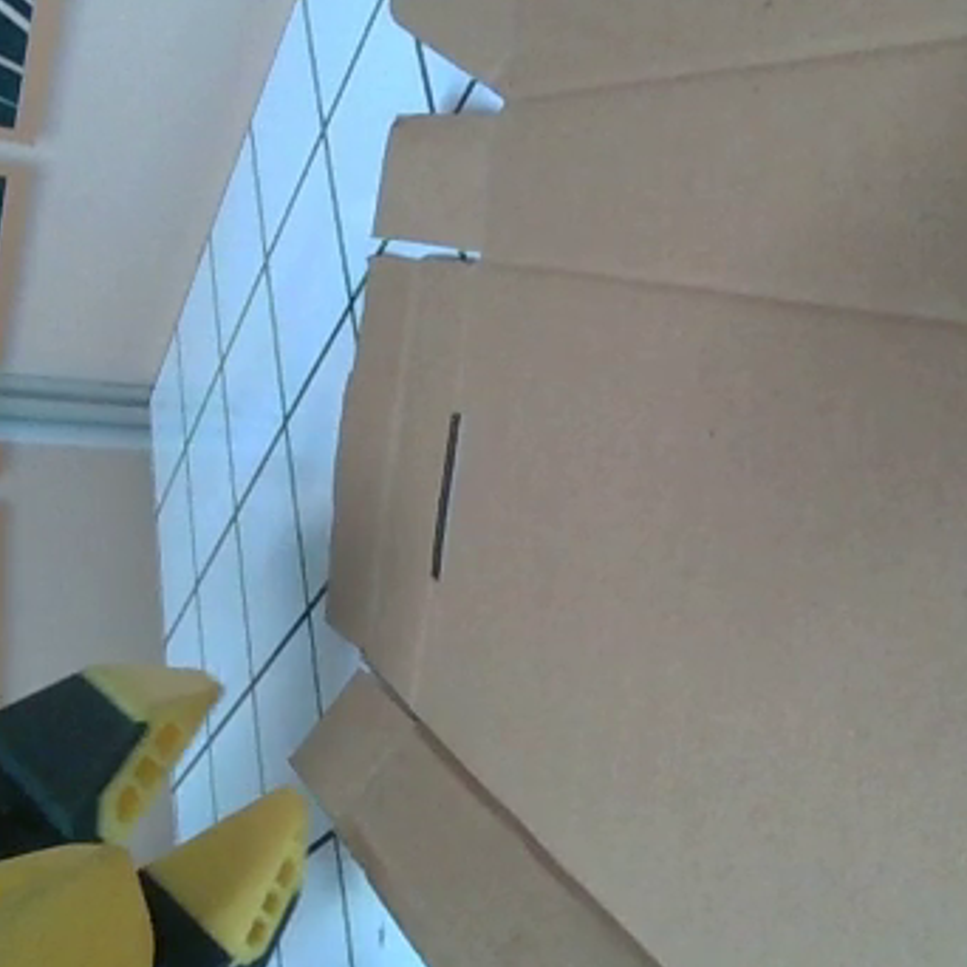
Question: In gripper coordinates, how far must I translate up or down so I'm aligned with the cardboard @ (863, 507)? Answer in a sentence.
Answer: It's 30 mm down.

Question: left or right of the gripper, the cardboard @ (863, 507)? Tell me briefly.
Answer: Right, judging by the image.

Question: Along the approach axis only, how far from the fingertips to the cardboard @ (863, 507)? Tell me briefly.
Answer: About 129 mm along the axis.

